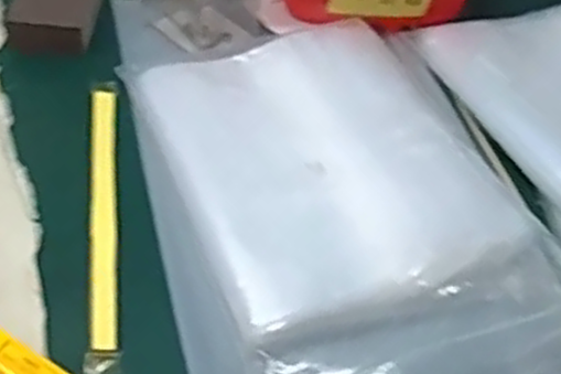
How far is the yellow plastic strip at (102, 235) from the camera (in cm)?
45.1
